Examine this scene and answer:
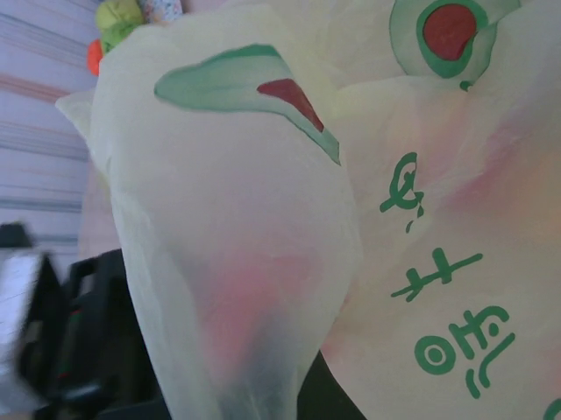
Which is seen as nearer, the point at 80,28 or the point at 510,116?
the point at 510,116

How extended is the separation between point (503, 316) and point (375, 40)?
207mm

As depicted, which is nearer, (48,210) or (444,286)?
(444,286)

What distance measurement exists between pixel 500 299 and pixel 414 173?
0.294 feet

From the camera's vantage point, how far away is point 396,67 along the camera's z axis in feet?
0.822

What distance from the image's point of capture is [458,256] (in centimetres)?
20.5

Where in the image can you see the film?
(263, 262)

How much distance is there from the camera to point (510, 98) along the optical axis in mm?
195

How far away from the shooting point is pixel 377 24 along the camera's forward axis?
0.859ft

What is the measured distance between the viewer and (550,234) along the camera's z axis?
0.576ft

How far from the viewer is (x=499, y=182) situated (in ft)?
0.637

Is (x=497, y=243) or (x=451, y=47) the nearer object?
(x=497, y=243)

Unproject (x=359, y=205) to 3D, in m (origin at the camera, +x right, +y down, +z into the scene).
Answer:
(0.059, -0.002, 0.249)

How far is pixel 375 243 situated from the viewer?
0.239 metres

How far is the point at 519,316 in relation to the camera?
7.14 inches

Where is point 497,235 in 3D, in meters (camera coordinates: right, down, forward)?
(0.123, 0.016, 0.193)

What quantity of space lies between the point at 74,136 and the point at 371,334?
28.80 inches

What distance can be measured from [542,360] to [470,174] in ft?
0.339
